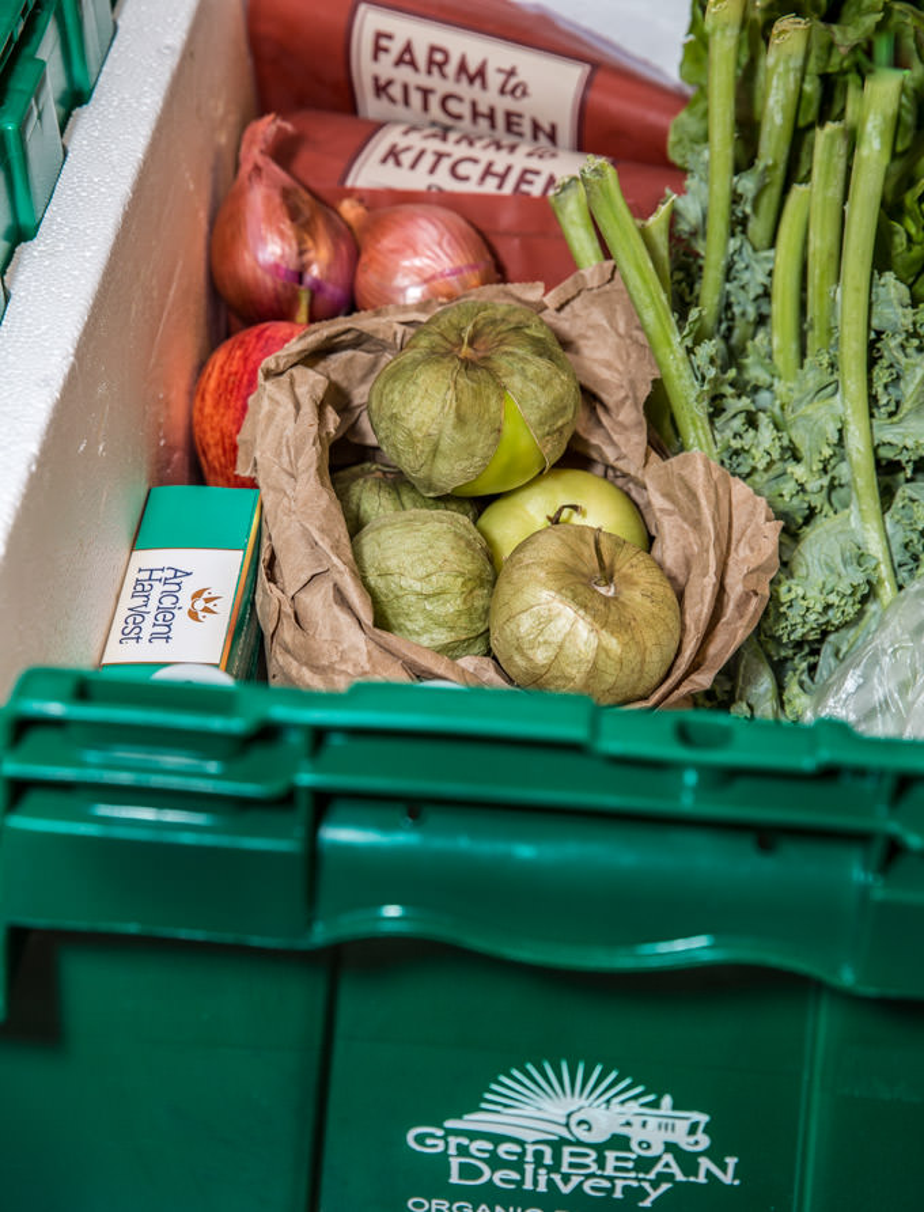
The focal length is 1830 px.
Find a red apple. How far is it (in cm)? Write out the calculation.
Location: (233, 396)
Endpoints: (205, 481), (258, 324)
Apparent size = √((258 − 205)² + (481 − 324)²) = 166 px
Actual size ≈ 6.4 cm
Depth = focal length × actual size / apparent size = 1830 × 6.4 / 166 = 70.6 cm
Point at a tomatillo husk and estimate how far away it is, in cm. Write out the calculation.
Location: (474, 400)
Endpoints: (382, 446), (564, 353)
Apparent size = √((564 − 382)² + (446 − 353)²) = 204 px
Actual size ≈ 6.7 cm
Depth = focal length × actual size / apparent size = 1830 × 6.7 / 204 = 60.1 cm
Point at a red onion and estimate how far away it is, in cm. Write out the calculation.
Location: (277, 239)
Endpoints: (247, 128), (302, 321)
Apparent size = √((302 − 247)² + (321 − 128)²) = 201 px
Actual size ≈ 8.2 cm
Depth = focal length × actual size / apparent size = 1830 × 8.2 / 201 = 74.7 cm
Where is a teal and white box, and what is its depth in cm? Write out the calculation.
Location: (190, 584)
Endpoints: (165, 670), (218, 488)
Apparent size = √((218 − 165)² + (670 − 488)²) = 190 px
Actual size ≈ 6.4 cm
Depth = focal length × actual size / apparent size = 1830 × 6.4 / 190 = 61.6 cm
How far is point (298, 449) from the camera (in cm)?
61.1
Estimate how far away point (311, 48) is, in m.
0.824
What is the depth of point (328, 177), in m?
0.800
